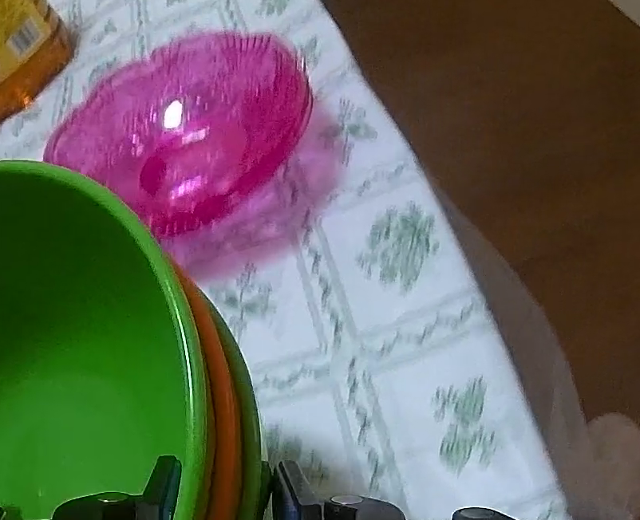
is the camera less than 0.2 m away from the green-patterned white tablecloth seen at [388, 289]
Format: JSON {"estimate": false}
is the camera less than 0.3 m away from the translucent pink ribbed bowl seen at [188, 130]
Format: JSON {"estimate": false}
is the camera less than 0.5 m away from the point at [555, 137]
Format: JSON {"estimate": false}
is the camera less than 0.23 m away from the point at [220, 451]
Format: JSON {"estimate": true}
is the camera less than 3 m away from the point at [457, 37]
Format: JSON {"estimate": true}
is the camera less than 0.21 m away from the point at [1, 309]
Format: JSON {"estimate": true}
